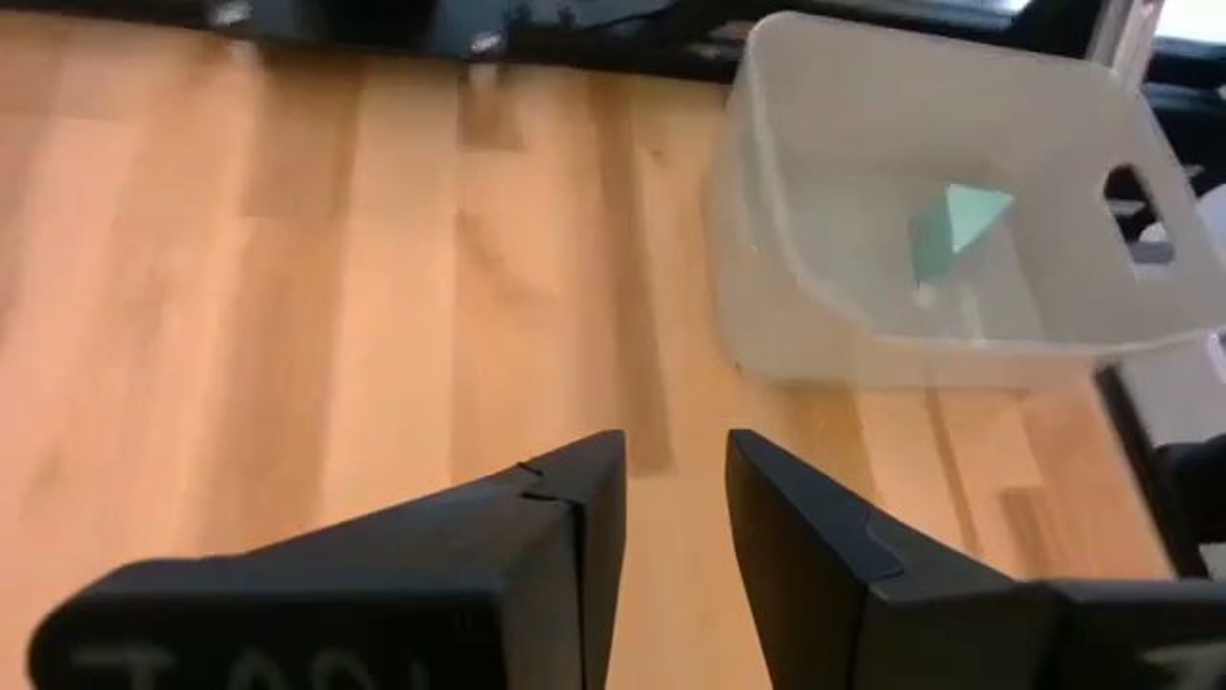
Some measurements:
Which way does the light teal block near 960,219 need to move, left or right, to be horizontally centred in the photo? left
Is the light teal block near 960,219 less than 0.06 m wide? yep
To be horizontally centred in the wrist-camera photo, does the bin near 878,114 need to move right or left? left
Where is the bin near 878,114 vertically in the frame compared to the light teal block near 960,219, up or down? up
